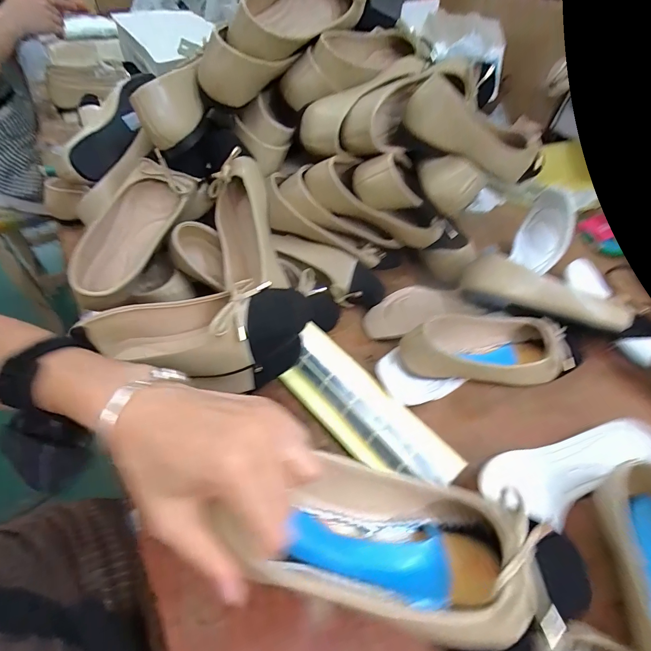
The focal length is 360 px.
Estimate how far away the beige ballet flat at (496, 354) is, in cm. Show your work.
Edge pixels: (398, 342), (574, 357)
True span ≈ 21.9 cm
Span in pixels = √((574 − 398)² + (357 − 342)²) = 177 px
Depth = focal length × true span ÷ span in pixels = 360 × 21.9 ÷ 177 = 44.5 cm
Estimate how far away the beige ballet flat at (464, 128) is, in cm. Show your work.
Edge pixels: (412, 93), (536, 175)
True span ≈ 18.9 cm
Span in pixels = √((536 − 412)² + (175 − 93)²) = 149 px
Depth = focal length × true span ÷ span in pixels = 360 × 18.9 ÷ 149 = 45.7 cm
